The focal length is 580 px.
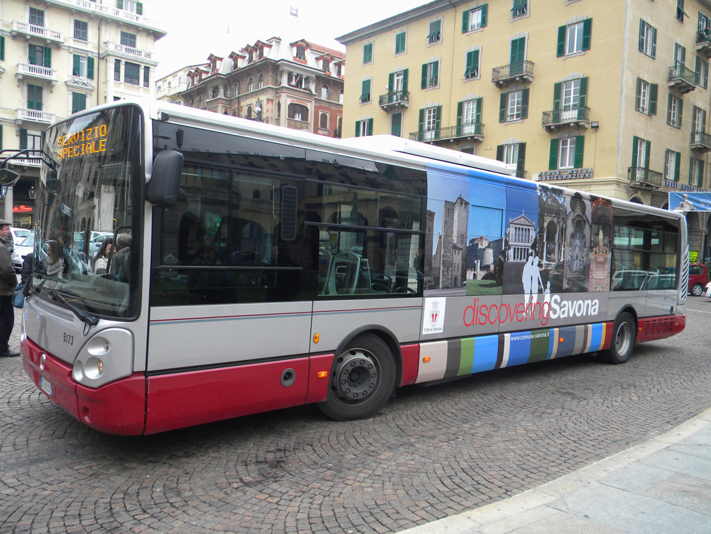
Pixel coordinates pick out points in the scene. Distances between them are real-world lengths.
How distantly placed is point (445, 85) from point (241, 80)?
31.0 meters

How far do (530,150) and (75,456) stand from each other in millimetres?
30573

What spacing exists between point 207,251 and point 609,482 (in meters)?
3.52

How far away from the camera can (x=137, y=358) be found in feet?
13.6

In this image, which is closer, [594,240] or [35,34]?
[594,240]

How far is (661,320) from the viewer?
1066cm

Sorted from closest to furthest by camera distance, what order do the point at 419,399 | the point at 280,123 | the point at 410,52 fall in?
the point at 419,399
the point at 410,52
the point at 280,123

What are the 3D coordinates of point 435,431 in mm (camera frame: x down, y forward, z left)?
(1584, 5570, -773)

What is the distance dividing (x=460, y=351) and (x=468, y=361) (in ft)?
0.71

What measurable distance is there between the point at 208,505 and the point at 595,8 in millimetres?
32122

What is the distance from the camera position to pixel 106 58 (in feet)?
142

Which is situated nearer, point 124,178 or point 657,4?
point 124,178

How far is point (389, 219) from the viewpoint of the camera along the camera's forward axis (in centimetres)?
586

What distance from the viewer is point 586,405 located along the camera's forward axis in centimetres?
678

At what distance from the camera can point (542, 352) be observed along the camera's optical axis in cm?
786

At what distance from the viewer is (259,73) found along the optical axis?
5750 centimetres

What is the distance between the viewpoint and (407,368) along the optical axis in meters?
6.07

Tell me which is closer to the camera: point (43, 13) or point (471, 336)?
point (471, 336)

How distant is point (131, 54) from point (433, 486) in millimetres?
47241

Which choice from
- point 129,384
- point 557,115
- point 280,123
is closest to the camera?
point 129,384

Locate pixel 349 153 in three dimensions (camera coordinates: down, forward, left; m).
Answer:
(-1.09, 5.55, 0.06)

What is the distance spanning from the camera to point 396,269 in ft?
19.5

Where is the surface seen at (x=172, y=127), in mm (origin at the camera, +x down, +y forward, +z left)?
(-1052, 4352, 1381)
